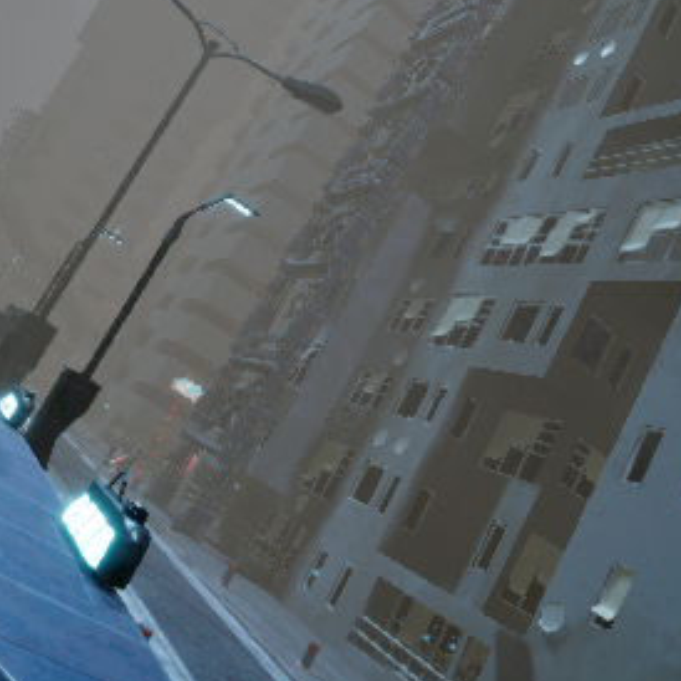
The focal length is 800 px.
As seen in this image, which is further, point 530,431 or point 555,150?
point 555,150

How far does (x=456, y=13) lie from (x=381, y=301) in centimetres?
1348

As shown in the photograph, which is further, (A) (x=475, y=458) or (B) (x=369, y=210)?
(B) (x=369, y=210)

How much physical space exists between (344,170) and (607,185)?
1247cm

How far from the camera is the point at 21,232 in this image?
59293 millimetres

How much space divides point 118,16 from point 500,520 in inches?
2687

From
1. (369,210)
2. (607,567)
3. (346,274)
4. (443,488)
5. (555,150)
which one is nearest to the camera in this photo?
(607,567)

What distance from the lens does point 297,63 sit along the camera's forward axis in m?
61.5

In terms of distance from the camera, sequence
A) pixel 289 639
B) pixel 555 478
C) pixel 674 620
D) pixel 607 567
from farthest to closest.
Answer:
pixel 555 478 → pixel 289 639 → pixel 607 567 → pixel 674 620

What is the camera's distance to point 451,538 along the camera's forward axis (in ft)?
77.0

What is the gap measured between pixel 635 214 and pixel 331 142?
104 feet

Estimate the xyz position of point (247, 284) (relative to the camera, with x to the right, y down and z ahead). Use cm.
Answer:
(-625, -371, 5072)

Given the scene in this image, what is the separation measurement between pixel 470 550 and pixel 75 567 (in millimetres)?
18903

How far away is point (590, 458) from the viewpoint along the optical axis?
22831 millimetres

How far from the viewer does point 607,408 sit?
902 inches

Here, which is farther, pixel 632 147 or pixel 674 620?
pixel 632 147

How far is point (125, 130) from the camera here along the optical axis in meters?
75.6

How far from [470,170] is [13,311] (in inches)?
715

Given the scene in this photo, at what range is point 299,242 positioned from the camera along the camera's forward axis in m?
33.2

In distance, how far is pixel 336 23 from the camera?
5832 cm

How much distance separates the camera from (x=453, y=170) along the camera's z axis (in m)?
32.6

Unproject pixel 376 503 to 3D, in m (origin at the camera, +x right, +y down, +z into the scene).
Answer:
(0.89, 4.77, 24.36)

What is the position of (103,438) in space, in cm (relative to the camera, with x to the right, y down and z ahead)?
(-1502, 605, 4846)
